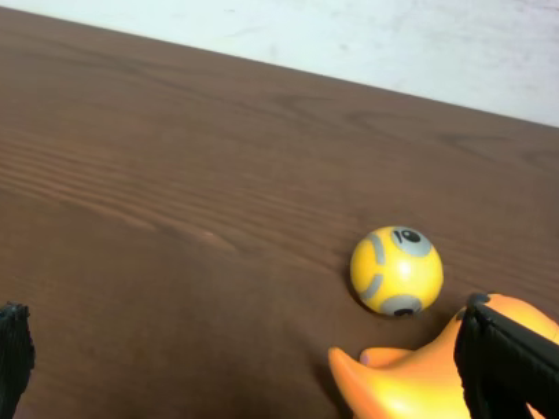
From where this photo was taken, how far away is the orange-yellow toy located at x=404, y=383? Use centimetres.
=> The depth is 20.2 centimetres.
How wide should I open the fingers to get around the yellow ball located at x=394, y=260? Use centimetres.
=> Probably around 5.6 centimetres.
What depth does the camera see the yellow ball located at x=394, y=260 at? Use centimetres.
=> The depth is 27.3 centimetres.
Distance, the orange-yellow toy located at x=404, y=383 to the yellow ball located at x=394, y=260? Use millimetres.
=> approx 85 millimetres
